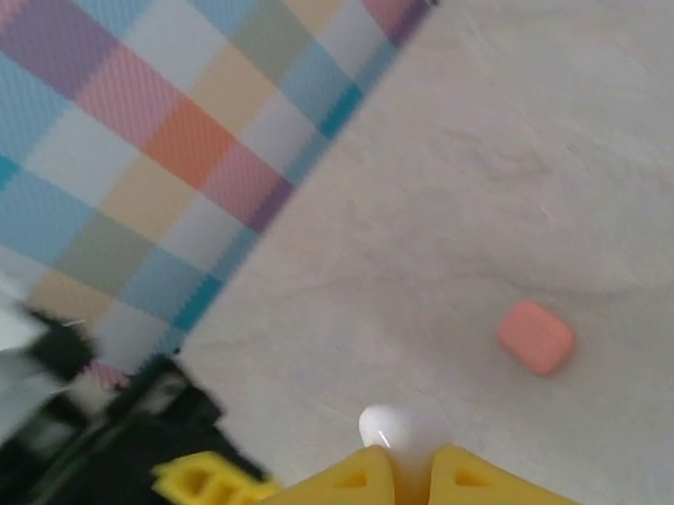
1. If the image centre were the origin and the x-axis pointed right, would the small salmon-pink case at (535, 336)'s x value be negative or positive?
Positive.
2. Sliding the camera sideways to get the small salmon-pink case at (535, 336) out of the shot quickest, which way should it move, left or right?
Left.
